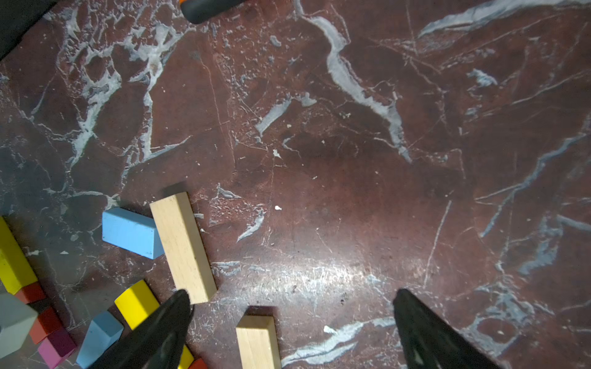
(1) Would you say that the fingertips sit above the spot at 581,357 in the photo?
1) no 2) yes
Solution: 2)
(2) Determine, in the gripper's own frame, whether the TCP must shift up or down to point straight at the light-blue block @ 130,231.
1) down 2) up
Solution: 1)
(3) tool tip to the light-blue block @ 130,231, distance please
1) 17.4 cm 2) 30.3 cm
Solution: 1)
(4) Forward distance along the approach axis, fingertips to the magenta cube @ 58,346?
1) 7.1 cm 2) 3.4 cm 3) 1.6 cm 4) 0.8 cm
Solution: 1)
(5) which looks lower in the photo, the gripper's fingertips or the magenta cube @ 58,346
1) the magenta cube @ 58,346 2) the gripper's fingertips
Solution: 1)
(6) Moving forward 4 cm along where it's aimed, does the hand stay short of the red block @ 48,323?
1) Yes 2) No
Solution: 1)
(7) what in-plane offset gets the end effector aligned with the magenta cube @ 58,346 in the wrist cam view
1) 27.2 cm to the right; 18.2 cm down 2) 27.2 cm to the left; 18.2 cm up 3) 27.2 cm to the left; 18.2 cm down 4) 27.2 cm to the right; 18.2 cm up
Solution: 3)
